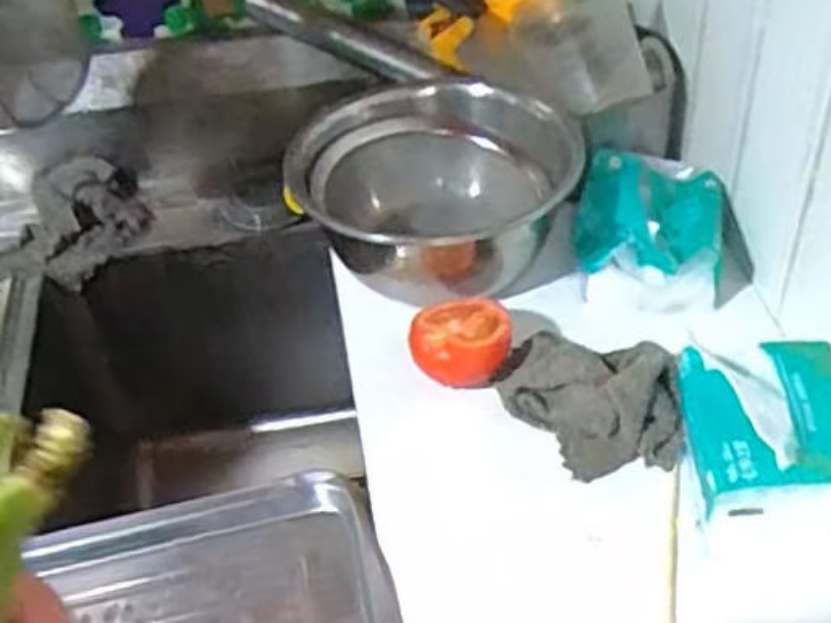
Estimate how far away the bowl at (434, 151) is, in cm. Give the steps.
Edge pixels: (283, 173), (586, 149)
Physical span: about 22.7 cm
Apparent span = sqrt((586 - 283)^2 + (173 - 149)^2) = 304 px
Focal length: about 990 px
Distance = focal length * physical span / apparent span = 990 * 22.7 / 304 = 73.9 cm
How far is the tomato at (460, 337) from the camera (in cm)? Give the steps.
Edge pixels: (407, 341), (512, 341)
Physical span: about 7.0 cm
Apparent span = 512 - 407 = 105 px
Distance = focal length * physical span / apparent span = 990 * 7.0 / 105 = 66.0 cm
